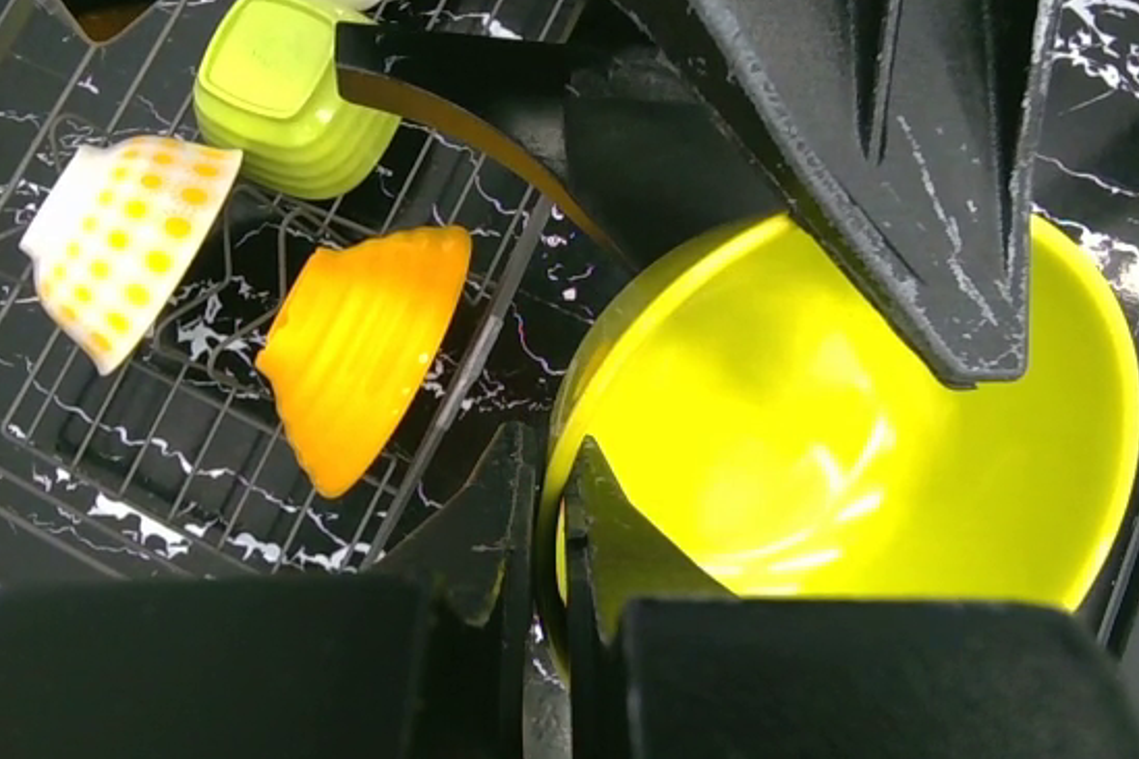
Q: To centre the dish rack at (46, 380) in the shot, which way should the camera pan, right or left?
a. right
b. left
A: b. left
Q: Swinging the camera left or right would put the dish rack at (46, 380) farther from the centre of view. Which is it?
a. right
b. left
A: a. right
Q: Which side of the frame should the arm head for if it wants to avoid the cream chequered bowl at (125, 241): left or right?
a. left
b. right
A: b. right
